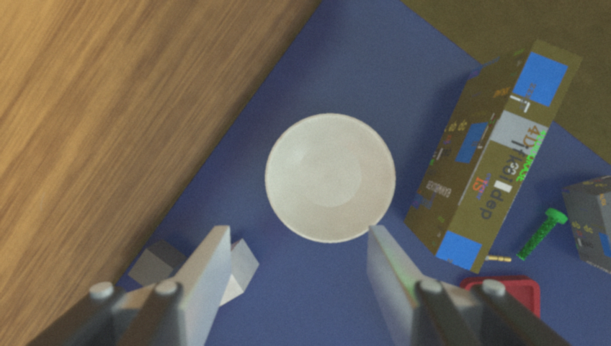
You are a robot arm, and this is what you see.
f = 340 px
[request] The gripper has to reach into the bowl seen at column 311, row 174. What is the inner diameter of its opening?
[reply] 15.2 cm
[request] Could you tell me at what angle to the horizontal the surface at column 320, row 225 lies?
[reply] 49 degrees
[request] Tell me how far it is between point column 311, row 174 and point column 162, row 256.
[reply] 22.4 cm
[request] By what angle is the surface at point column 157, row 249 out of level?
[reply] 90 degrees
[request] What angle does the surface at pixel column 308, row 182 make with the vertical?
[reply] 90 degrees
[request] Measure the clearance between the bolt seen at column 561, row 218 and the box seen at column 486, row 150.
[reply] 10.3 cm
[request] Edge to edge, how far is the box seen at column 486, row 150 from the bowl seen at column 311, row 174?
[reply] 3.7 cm
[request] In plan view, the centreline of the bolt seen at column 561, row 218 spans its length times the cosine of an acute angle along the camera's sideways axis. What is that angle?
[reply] 53 degrees
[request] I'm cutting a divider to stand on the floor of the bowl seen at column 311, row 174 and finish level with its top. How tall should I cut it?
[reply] 4.5 cm
